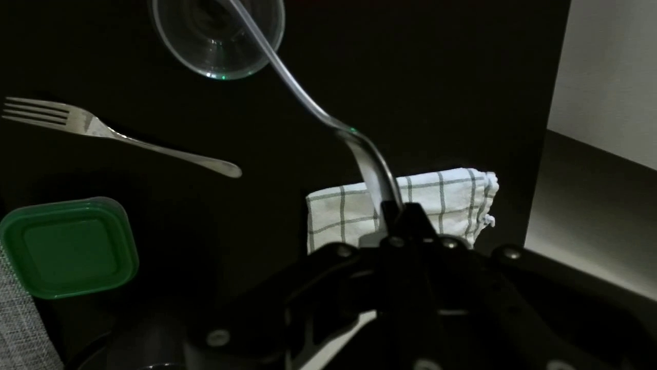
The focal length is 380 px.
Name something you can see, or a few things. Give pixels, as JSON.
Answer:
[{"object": "glass cup", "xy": [218, 43]}]

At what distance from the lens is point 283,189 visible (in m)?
0.389

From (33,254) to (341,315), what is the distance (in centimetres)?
30.6

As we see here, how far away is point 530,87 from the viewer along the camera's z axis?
425 millimetres

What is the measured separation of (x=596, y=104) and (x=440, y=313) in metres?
0.515

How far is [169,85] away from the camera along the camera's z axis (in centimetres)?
31.3

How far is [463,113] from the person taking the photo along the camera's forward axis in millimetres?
414

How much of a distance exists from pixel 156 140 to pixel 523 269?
31.0 centimetres

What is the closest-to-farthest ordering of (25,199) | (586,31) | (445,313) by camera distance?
1. (445,313)
2. (25,199)
3. (586,31)

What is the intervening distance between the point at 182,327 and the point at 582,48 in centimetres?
54.0

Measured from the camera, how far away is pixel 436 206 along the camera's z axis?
42.6 centimetres

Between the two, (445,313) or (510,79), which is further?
(510,79)

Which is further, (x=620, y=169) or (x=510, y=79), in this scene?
(x=620, y=169)

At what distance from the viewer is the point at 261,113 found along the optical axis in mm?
347

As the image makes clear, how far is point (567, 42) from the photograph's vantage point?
454 mm

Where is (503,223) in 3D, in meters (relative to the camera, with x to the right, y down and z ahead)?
(0.233, 0.050, 0.508)

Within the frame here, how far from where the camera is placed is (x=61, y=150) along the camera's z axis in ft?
1.022

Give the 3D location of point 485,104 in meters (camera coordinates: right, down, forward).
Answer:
(0.170, -0.091, 0.417)
